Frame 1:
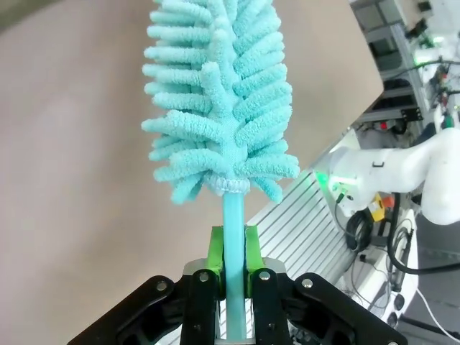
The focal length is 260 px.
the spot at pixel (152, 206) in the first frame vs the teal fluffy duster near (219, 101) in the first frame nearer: the teal fluffy duster near (219, 101) in the first frame
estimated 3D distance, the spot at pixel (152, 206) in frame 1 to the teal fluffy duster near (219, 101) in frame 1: 27.5 centimeters
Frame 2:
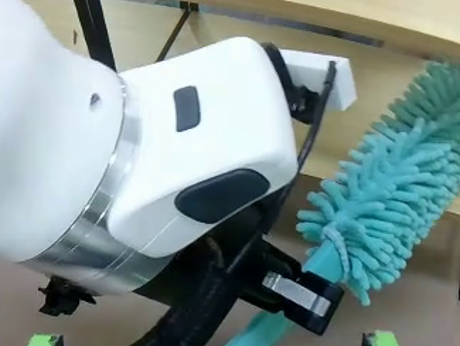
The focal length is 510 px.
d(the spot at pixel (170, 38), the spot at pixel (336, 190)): 29.3 centimeters
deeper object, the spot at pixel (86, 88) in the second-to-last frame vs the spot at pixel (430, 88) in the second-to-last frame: the spot at pixel (430, 88) in the second-to-last frame
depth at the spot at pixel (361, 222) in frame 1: 81.2 centimeters
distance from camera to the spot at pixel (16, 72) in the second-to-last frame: 23.6 centimeters
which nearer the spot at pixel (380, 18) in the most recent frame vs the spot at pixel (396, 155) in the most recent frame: the spot at pixel (380, 18) in the most recent frame
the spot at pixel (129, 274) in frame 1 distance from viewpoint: 33.1 centimeters
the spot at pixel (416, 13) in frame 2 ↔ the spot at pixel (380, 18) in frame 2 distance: 3.0 centimeters
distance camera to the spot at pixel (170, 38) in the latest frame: 56.7 centimeters
